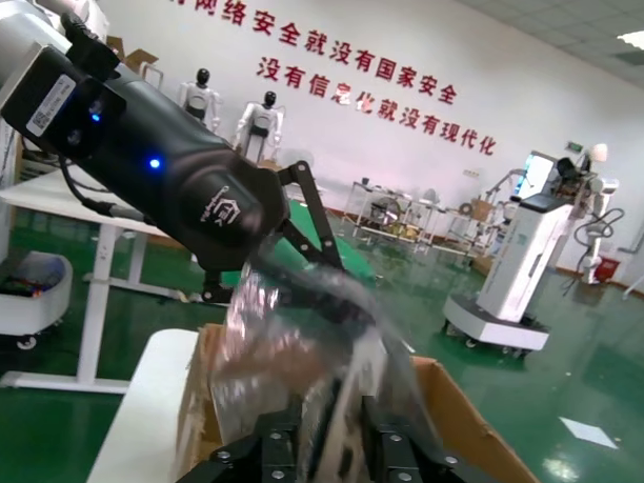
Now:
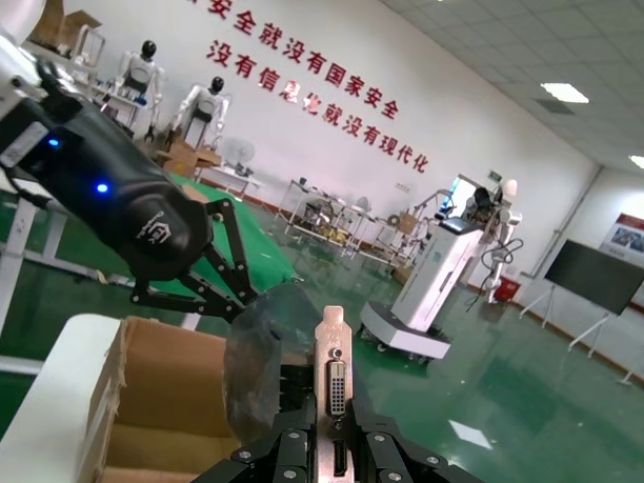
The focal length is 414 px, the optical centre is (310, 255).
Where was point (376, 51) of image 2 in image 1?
[425, 36]
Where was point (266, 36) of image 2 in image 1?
[312, 43]
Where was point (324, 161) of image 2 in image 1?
[385, 158]
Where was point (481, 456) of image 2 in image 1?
[602, 457]
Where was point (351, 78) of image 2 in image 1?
[403, 69]
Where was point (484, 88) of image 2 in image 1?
[550, 54]
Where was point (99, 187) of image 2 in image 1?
[150, 163]
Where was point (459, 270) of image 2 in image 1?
[549, 252]
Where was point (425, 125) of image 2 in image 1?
[488, 104]
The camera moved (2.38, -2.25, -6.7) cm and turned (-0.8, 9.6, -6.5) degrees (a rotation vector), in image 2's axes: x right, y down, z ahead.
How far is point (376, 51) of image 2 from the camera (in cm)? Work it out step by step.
Match in image 1: (425, 36)
Lens distortion: small
Without the rotation = (425, 36) rotated by (0.8, -9.6, 6.5) degrees = (377, 47)
Disparity in y = 47 − 51 = -4 px, too small to triangulate
Depth by eye ≈ 628.1 cm
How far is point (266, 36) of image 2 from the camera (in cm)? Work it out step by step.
Match in image 1: (312, 43)
Lens distortion: small
Without the rotation = (312, 43) rotated by (0.8, -9.6, 6.5) degrees = (267, 31)
Disparity in y = 31 − 36 = -5 px, too small to triangulate
Depth by eye ≈ 583.4 cm
